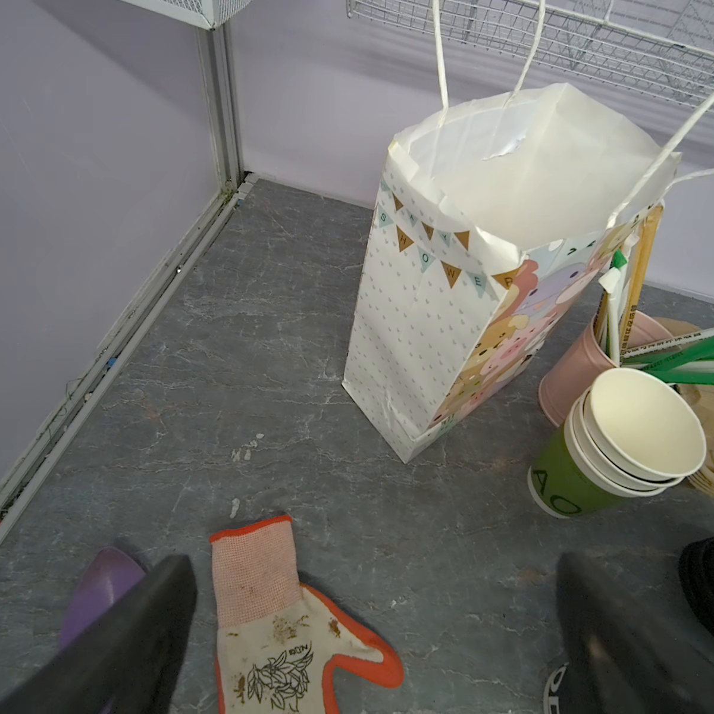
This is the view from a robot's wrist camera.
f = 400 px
The orange-and-white glove sits on which side of the fingers, left or right?
=> Left.
Tell me whether the jaws would still fall short of the cup at column 583, row 363 once pushed 23 cm along their axis.
=> Yep.
If the gripper were to line up with the cup at column 583, row 363, would it shift left or right?
=> Right.
How much farther forward along the gripper's axis is the gift bag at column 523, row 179 than the fingertips?
=> 36.8 cm.
Could you work out how far sideways the hand must move to line up with the purple scoop?
=> Left 19.8 cm.
